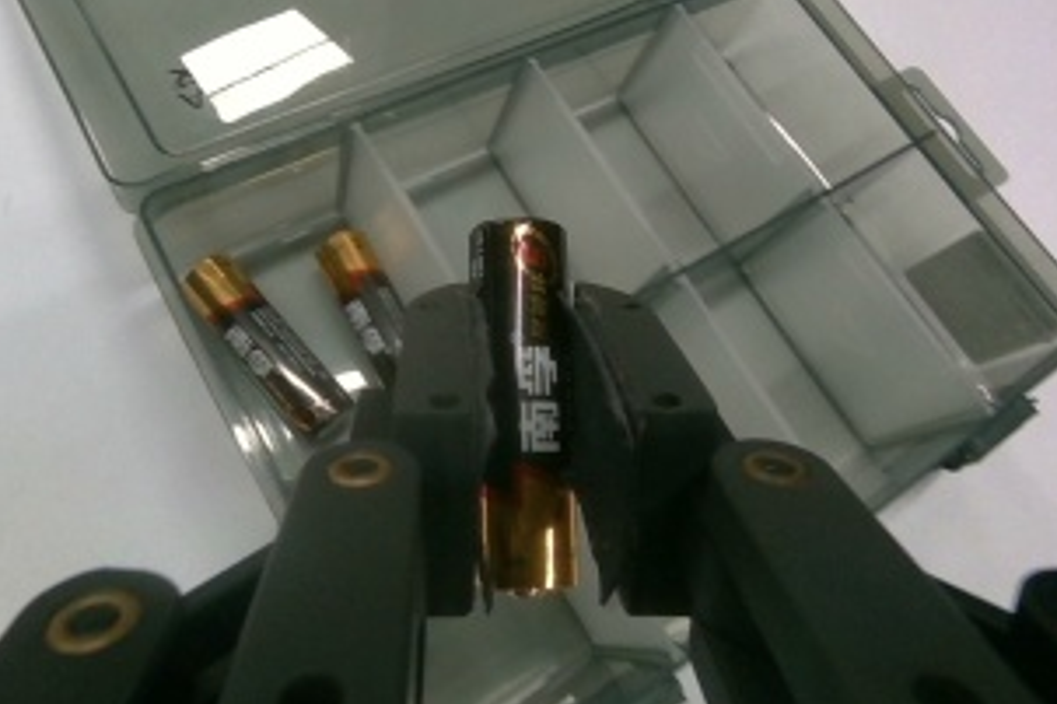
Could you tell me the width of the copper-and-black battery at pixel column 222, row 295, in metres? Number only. 0.012
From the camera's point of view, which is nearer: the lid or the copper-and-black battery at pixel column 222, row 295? copper-and-black battery
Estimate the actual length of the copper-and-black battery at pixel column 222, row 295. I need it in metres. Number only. 0.047
